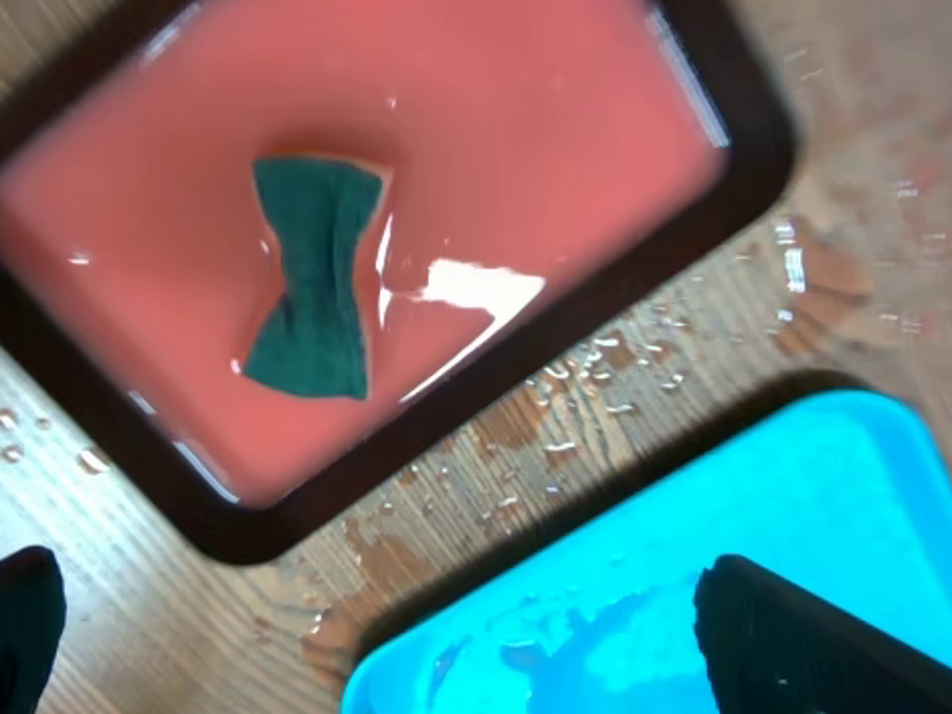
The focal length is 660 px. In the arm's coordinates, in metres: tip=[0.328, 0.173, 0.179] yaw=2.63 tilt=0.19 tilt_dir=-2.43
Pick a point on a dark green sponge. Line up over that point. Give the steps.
Dark green sponge: pixel (316, 274)
Spot straight below the gripper: (352, 328)
Offset right in the image ≈ -0.014 m
Offset up in the image ≈ 0.021 m
Image right, in the arm's axes = (cos(yaw), sin(yaw)) = (cos(2.63), sin(2.63)) = (-0.872, 0.490)
Image up, in the arm's axes = (-sin(yaw), cos(yaw)) = (-0.490, -0.872)
Move = offset right × image right + offset up × image up = -0.014 × (-0.872, 0.490) + 0.021 × (-0.490, -0.872) = (0.002, -0.025) m
New position = tip + move = (0.328, 0.173) + (0.002, -0.025) = (0.330, 0.148) m
Length of the move = √(0.002² + (-0.025)²) = 0.025 m
Already lined up (within 0.02 m)? 0.025 ≥ 0.02, so no
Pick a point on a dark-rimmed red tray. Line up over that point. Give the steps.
Dark-rimmed red tray: pixel (542, 168)
Spot straight below the gripper: (352, 328)
Offset right in the image ≈ 0.075 m
Offset up in the image ≈ 0.059 m
Image right, in the arm's axes = (cos(yaw), sin(yaw)) = (cos(2.63), sin(2.63)) = (-0.872, 0.490)
Image up, in the arm's axes = (-sin(yaw), cos(yaw)) = (-0.490, -0.872)
Move = offset right × image right + offset up × image up = 0.075 × (-0.872, 0.490) + 0.059 × (-0.490, -0.872) = (-0.094, -0.015) m
New position = tip + move = (0.328, 0.173) + (-0.094, -0.015) = (0.234, 0.158) m
Length of the move = √((-0.094)² + (-0.015)²) = 0.095 m
Already lined up (within 0.02 m)? 0.095 ≥ 0.02, so no
